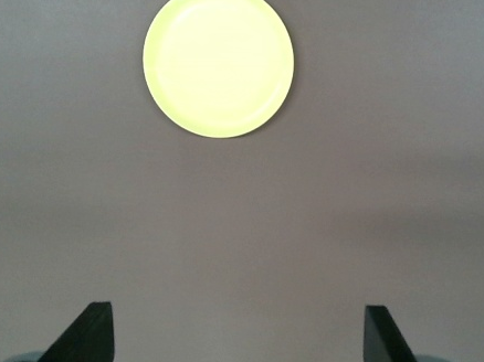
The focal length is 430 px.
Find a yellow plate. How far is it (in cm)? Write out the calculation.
Position in the image: (218, 51)
Edge pixels: (163, 6), (272, 114)
Size in pixels = sqrt((272 - 163)^2 + (114 - 6)^2) = 153 px
True size: about 18.6 cm
Depth = focal length * true size / size in pixels = 430 * 18.6 / 153 = 52.3 cm
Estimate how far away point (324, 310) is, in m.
0.62
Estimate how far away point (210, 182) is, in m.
0.58
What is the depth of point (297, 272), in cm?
60.5
